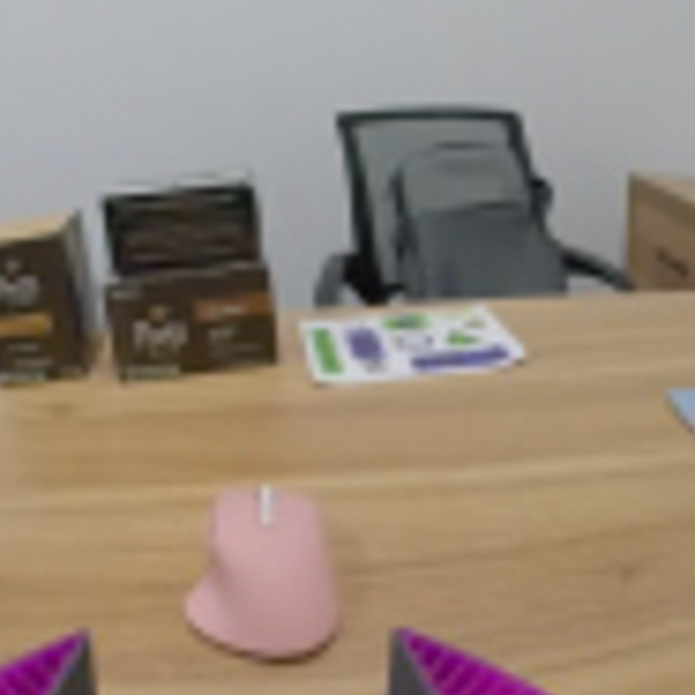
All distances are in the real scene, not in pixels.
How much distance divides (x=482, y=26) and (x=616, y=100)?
470 mm

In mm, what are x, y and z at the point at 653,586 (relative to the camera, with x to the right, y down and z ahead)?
(185, 132, 332)

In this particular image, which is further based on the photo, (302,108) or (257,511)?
(302,108)

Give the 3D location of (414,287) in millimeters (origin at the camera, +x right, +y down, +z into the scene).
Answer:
(131, -115, 1246)

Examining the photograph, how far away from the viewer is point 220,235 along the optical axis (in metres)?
0.55

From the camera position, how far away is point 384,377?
567 mm

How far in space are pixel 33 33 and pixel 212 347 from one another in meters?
1.43

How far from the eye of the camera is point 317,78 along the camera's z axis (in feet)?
5.40

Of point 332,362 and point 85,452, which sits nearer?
point 85,452

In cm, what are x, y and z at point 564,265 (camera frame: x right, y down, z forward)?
(44.9, -17.0, 128.6)

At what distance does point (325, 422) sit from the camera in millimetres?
507

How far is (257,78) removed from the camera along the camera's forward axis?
162.4 cm

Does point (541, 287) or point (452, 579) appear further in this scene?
point (541, 287)

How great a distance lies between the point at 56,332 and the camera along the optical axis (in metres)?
0.56

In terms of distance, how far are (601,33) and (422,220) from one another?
1022 mm

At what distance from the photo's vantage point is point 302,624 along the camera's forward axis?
303mm

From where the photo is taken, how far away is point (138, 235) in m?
0.54

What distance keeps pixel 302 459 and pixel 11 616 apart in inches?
8.92

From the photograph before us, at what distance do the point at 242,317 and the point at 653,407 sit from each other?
36.7cm

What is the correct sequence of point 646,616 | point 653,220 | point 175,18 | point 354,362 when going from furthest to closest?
point 175,18, point 653,220, point 354,362, point 646,616

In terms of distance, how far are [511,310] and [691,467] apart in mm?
308

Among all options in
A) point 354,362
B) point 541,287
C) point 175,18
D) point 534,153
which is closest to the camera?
point 354,362

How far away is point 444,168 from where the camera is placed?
4.183 feet
